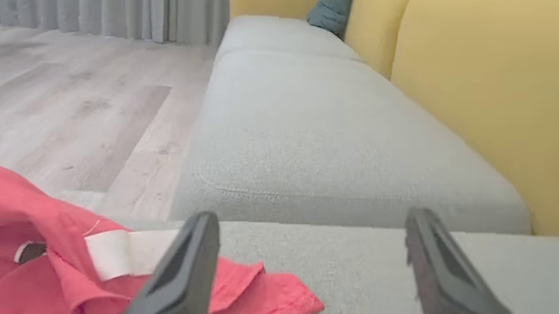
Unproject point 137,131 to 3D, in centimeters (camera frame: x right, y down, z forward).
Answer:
(-53.4, -9.5, 182.5)

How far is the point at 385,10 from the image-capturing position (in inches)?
71.16

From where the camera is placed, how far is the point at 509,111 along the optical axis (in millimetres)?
893

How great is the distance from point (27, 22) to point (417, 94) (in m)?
3.375

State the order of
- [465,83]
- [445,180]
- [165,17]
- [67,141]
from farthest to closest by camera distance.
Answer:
[165,17]
[67,141]
[465,83]
[445,180]

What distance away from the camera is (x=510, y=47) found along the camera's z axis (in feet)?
3.024

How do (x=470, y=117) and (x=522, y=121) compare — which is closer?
(x=522, y=121)

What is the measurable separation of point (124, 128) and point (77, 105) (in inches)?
14.20

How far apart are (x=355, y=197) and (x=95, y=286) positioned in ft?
1.644

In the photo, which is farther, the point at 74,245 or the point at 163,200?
the point at 163,200

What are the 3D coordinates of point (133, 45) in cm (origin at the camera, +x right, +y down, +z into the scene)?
(-104.6, -80.2, 350.8)

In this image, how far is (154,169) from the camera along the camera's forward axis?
153.5 centimetres

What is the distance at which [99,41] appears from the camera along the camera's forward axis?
138.03 inches

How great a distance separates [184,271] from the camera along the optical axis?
0.086 m

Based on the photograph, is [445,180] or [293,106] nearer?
[445,180]

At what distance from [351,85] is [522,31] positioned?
0.459 m

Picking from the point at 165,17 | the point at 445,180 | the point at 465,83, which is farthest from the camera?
the point at 165,17

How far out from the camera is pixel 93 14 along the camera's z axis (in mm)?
3718

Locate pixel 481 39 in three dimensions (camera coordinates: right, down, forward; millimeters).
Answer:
(454, -266, 1051)

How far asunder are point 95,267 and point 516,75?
869 millimetres

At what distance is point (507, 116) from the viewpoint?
0.898 metres

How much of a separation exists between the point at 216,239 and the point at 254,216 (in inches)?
22.30

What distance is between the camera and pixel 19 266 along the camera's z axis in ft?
0.902
